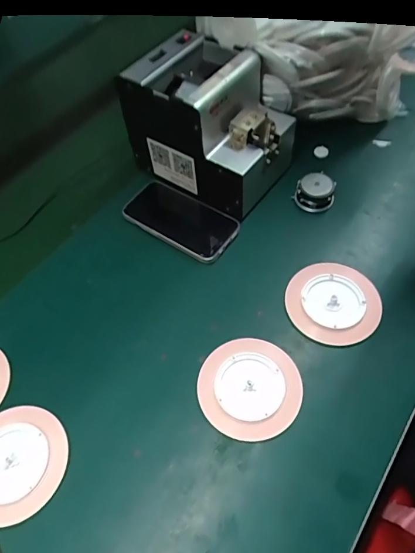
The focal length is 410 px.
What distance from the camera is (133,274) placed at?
0.492 metres

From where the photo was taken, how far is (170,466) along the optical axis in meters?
0.376

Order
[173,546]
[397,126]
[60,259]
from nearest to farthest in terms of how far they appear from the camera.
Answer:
1. [173,546]
2. [60,259]
3. [397,126]

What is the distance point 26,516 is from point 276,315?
1.002 ft

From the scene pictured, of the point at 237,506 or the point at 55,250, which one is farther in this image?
the point at 55,250

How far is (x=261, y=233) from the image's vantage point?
523mm

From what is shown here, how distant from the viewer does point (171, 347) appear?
44.1cm

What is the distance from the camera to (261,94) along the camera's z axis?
522mm

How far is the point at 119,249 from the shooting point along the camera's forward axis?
1.683 feet

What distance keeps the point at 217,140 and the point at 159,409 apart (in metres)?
0.316

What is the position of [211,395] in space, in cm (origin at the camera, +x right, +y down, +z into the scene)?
(0.4, 11.7, 40.7)

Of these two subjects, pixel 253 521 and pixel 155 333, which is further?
pixel 155 333

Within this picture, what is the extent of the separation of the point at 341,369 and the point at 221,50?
40.3cm

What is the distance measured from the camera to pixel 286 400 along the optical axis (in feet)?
1.315

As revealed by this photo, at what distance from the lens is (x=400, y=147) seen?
0.608m

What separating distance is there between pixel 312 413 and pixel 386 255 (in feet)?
0.719

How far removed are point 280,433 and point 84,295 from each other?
0.267 m

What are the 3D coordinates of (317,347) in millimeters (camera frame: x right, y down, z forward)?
(115, 74, 433)

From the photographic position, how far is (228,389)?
16.04 inches

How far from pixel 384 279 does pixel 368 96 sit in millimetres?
261

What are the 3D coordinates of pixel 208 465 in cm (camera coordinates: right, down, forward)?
(0.1, 17.1, 37.6)

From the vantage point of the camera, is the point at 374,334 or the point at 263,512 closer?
the point at 263,512

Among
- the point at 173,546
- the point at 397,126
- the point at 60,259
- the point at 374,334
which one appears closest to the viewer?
the point at 173,546
